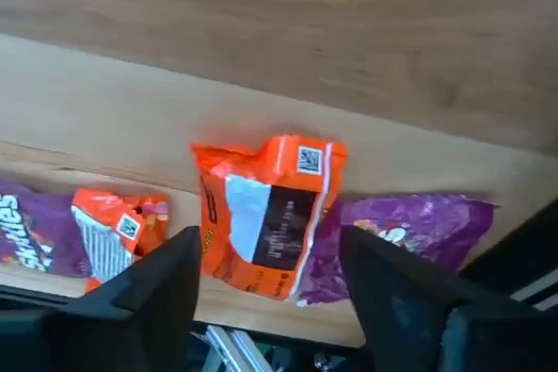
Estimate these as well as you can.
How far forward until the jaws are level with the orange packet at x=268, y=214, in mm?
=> 6 millimeters
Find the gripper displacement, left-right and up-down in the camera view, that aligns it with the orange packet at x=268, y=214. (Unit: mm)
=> left: 3 millimeters, up: 6 millimeters
